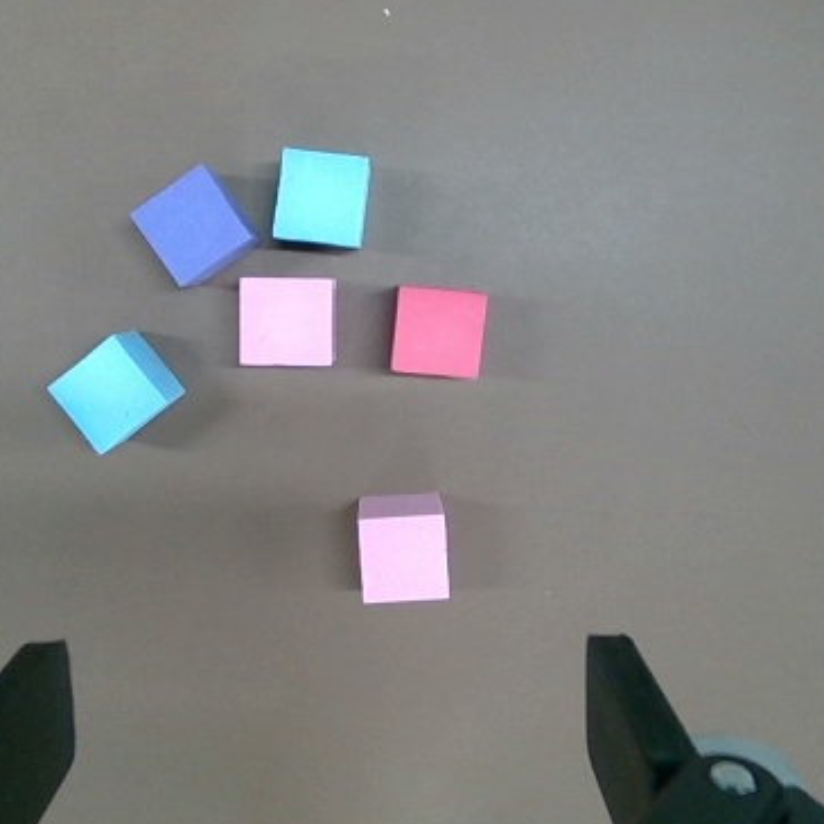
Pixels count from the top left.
From the camera's view, which side of the light blue block located at [323, 186] should I push, right or left, to slide it toward the purple cube located at [193, 224]? Right.
Wiping the photo from its left edge toward its right edge, which gets reached sooner, the purple cube located at [193, 224] or the pink cube located at [398, 524]? The purple cube.
